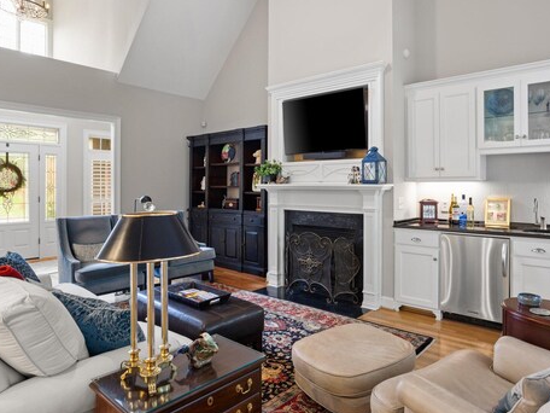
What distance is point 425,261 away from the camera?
13.0 ft

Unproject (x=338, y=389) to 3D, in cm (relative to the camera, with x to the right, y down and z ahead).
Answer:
(35, 99, 206)

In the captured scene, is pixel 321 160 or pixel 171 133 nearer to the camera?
pixel 321 160

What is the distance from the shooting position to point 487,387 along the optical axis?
1.76m

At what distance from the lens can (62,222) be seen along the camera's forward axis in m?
4.66

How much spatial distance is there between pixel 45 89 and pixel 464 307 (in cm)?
617

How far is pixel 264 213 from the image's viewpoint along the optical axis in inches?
229

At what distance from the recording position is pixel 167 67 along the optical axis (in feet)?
21.6

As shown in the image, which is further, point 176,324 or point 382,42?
point 382,42

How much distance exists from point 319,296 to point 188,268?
1.76m

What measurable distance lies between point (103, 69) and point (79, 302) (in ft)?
18.4

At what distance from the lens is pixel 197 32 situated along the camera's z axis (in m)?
6.41

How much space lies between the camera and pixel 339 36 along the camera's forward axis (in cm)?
449

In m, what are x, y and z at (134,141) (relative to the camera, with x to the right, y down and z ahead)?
(-2.42, -1.13, 6.64)

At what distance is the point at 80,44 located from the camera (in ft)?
23.5

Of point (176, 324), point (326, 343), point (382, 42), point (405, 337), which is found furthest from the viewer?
point (382, 42)

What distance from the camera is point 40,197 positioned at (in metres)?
7.47

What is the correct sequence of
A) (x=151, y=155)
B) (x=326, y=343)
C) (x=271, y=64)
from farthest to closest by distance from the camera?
(x=151, y=155)
(x=271, y=64)
(x=326, y=343)

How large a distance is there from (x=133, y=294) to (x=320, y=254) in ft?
10.8

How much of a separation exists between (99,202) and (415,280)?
6.42 m

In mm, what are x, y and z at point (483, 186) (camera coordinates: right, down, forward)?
(2322, -223, 4061)

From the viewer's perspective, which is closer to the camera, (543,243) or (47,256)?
(543,243)

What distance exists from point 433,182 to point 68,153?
6.79m
